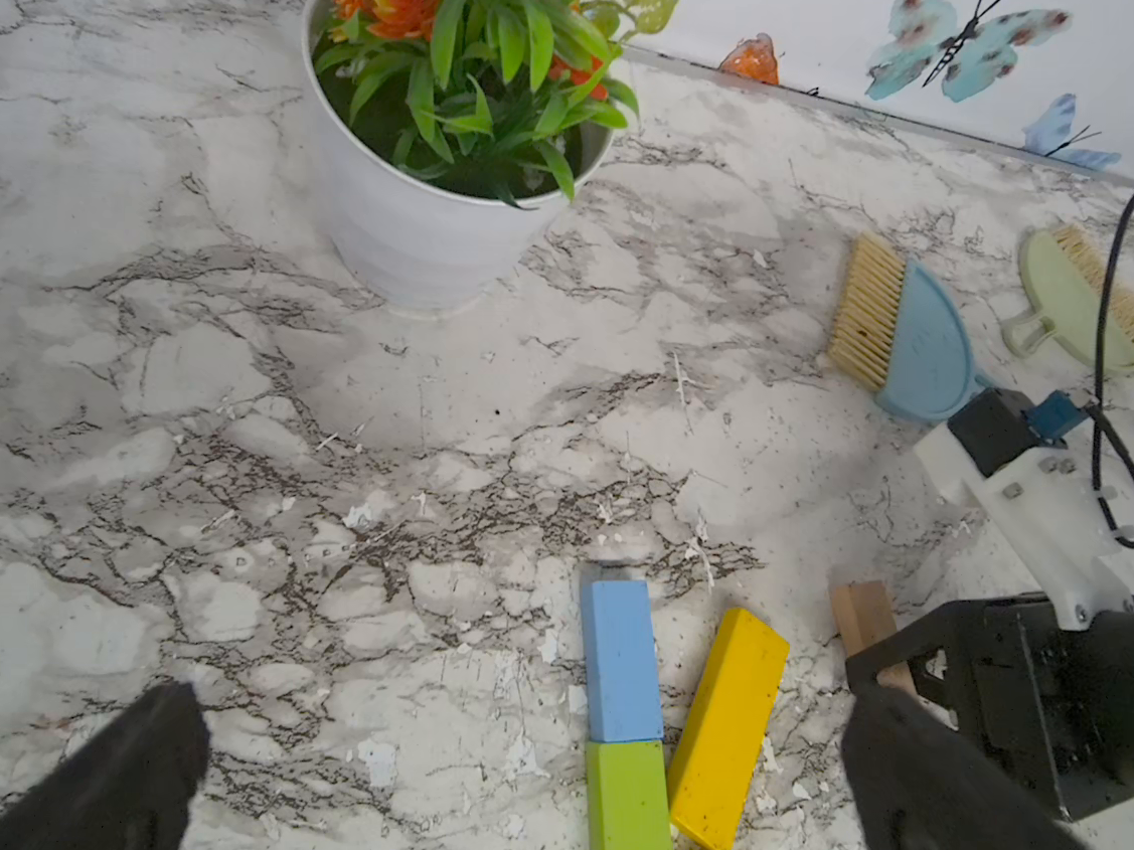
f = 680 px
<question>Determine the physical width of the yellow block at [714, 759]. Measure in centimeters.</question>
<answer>3.5</answer>
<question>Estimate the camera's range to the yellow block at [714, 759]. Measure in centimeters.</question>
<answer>29.0</answer>
